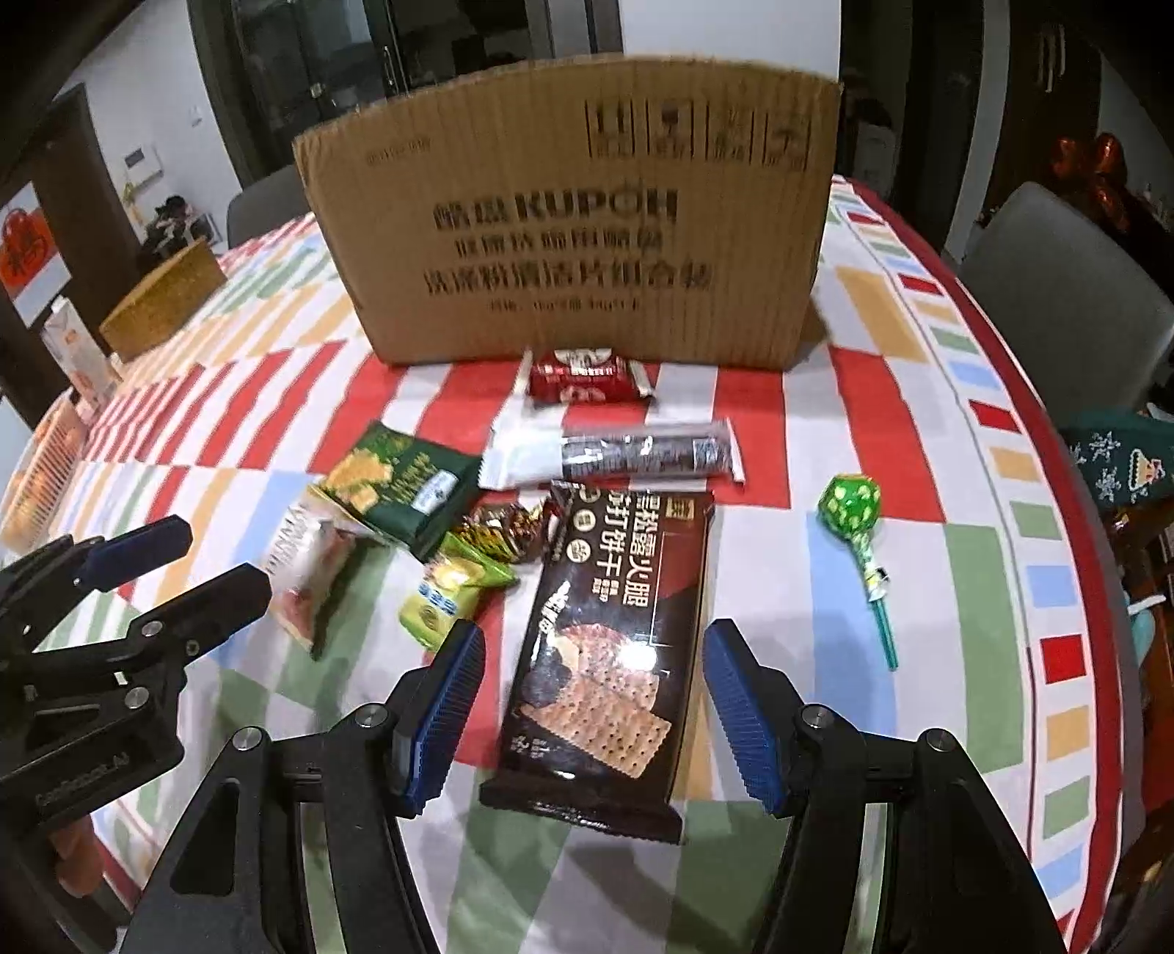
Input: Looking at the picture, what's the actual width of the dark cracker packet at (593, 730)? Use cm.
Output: approximately 5.3 centimeters
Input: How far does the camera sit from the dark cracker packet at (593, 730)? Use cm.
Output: approximately 12.0 centimeters
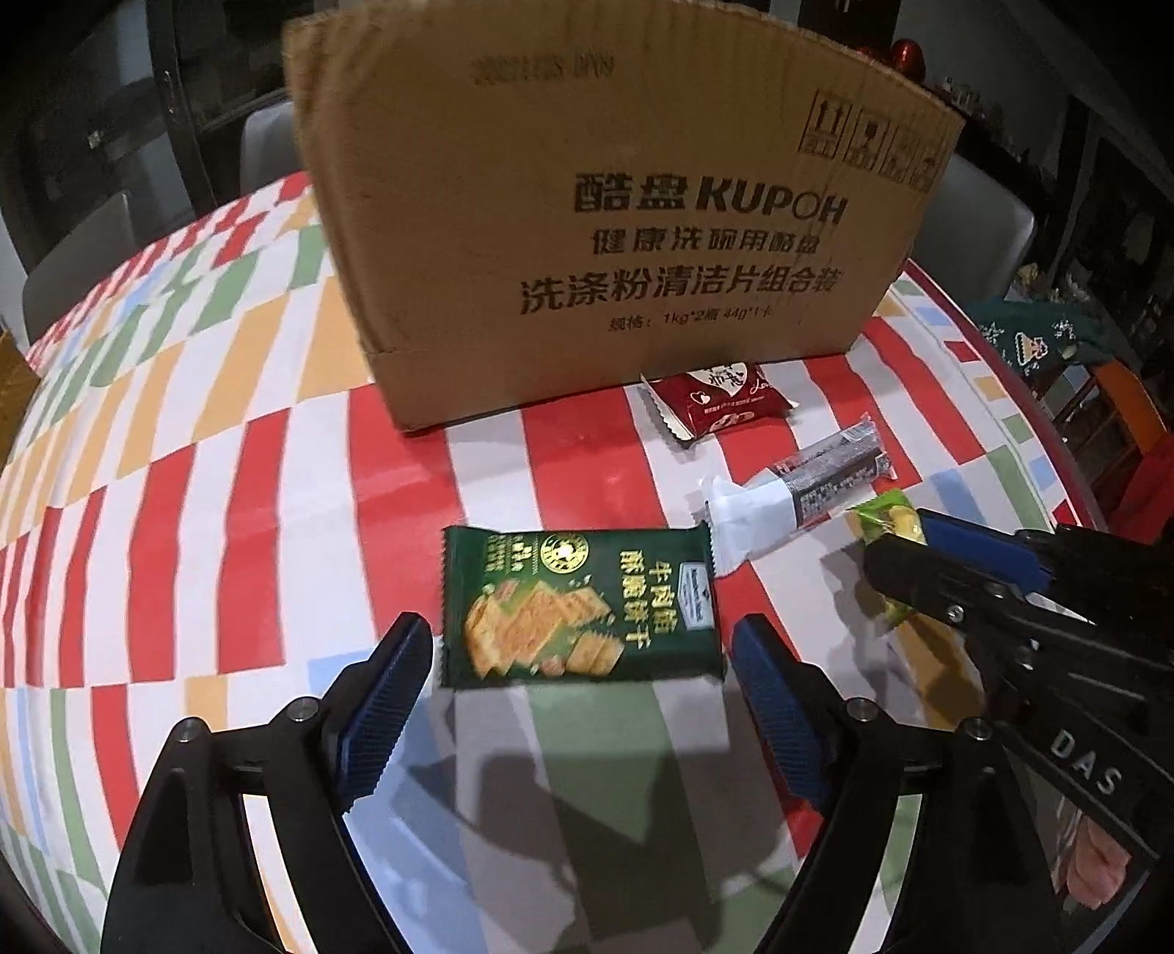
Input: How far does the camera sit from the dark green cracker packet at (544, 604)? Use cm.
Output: approximately 12.7 centimeters
